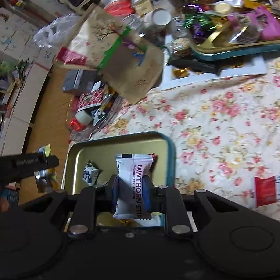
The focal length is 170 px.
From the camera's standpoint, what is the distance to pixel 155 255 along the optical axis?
4.6 centimetres

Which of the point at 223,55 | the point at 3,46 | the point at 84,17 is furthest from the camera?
the point at 3,46

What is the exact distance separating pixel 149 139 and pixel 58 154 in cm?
100.8

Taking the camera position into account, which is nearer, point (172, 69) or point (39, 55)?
point (172, 69)

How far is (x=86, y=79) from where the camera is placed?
459 mm

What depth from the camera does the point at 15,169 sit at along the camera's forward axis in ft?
0.48

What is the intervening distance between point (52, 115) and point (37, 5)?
5.051ft

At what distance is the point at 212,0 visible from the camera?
11.32 inches

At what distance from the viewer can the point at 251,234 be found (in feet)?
0.16

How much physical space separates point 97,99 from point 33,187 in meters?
1.28

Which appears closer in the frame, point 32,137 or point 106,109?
point 106,109

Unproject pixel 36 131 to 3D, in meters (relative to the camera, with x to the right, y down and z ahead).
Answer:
(-1.065, -0.085, 1.580)

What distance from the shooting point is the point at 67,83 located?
0.49m

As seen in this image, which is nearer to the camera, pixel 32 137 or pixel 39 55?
pixel 32 137

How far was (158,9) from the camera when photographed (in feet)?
1.15

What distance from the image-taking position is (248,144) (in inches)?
9.70

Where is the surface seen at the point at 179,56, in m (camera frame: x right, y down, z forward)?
(0.088, -0.181, 0.343)

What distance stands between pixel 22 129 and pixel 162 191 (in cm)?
195.9

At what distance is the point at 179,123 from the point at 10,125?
181.0cm

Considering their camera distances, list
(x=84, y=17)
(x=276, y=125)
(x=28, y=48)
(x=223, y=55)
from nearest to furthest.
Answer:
(x=276, y=125), (x=223, y=55), (x=84, y=17), (x=28, y=48)

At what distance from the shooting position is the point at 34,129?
1.63 m

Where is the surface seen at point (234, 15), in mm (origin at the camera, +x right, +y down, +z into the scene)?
(187, -239, 236)

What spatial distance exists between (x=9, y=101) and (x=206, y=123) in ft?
7.00
